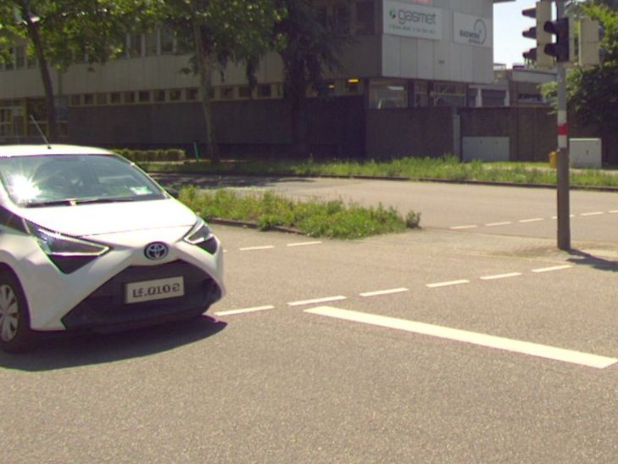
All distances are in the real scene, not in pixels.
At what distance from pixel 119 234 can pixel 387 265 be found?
3781 millimetres

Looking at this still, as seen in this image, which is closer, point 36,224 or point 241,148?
point 36,224

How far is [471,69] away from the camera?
42.2m

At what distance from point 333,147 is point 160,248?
3368 cm

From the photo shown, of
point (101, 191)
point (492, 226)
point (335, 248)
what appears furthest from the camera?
point (492, 226)

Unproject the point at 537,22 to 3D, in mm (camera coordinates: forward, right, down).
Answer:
(10146, 2856, -2538)

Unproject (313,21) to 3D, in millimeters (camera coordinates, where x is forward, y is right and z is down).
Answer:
(35033, 199, -8513)

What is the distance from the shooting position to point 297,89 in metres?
35.8

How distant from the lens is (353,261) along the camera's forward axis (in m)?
10.6

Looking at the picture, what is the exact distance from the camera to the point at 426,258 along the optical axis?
10.5m

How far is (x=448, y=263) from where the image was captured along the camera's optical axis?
9.74m

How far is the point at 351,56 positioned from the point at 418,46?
3.23 meters

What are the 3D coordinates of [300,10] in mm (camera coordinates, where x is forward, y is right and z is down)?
(32072, -311, -8194)

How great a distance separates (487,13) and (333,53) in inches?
521

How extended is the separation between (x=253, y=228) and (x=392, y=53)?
25.6 m

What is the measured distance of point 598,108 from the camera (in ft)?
101

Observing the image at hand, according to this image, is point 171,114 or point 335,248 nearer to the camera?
point 335,248

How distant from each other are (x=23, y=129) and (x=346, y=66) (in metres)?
31.1

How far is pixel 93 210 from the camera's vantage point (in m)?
7.32

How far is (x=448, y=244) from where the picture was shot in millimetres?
11756

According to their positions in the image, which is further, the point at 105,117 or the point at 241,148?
the point at 105,117

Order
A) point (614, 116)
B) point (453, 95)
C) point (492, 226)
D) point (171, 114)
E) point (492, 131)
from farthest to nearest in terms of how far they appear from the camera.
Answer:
1. point (171, 114)
2. point (453, 95)
3. point (492, 131)
4. point (614, 116)
5. point (492, 226)

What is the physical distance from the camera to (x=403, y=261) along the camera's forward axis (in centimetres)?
1025
